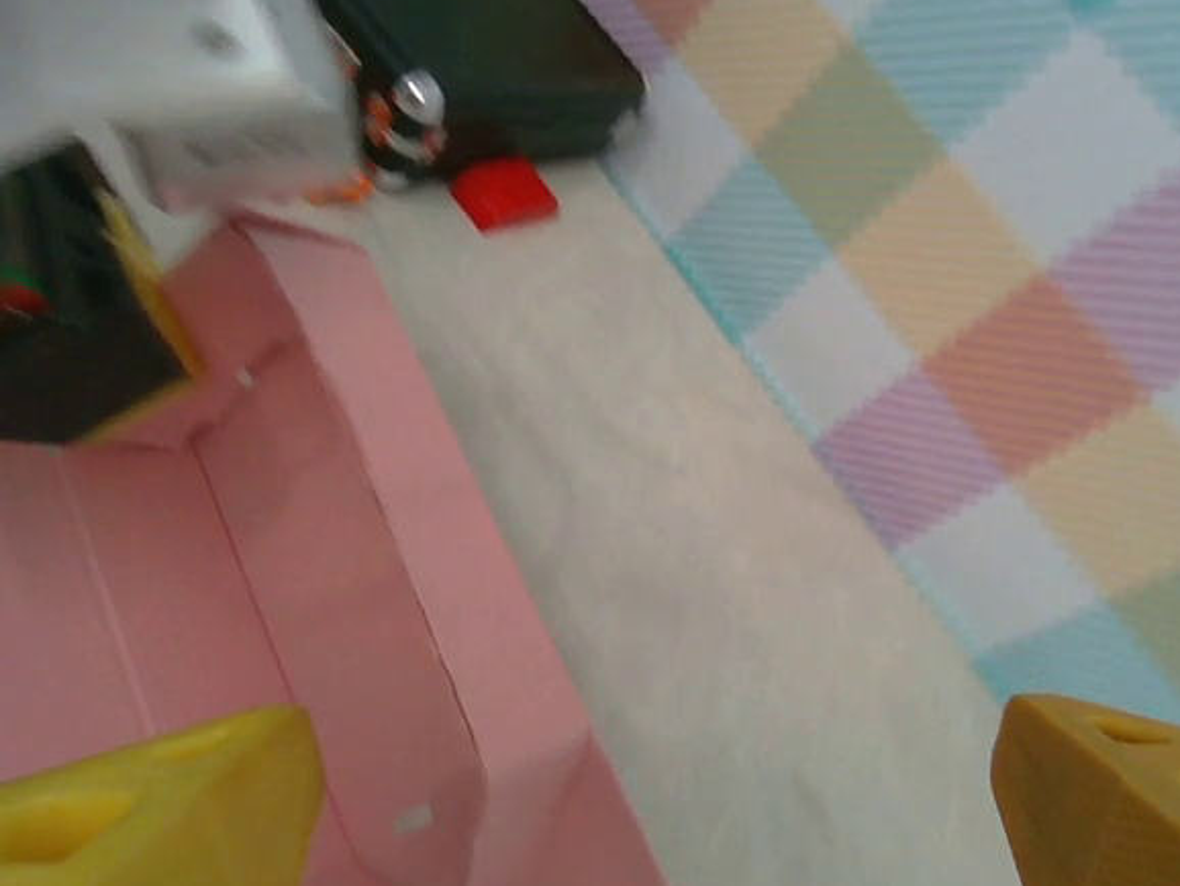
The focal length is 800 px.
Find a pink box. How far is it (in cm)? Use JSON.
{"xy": [282, 537], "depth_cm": 24.6}
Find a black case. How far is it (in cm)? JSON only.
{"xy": [537, 84], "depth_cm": 42.5}
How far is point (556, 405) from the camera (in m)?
0.402
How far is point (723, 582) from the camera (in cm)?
40.4
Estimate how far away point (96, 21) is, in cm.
14.0
